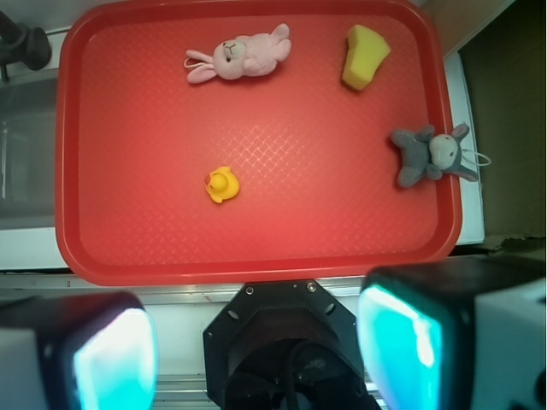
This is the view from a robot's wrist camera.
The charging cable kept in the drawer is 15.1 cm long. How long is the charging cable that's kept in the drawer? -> The charging cable is 15.1 cm long.
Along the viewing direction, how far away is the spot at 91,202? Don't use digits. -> eleven inches
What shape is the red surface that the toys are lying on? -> rectangle with rounded corners
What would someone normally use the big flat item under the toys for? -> carrying or holding things
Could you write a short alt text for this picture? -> Two small plush toys and two yellow objects lie on a red tray, seen from above.
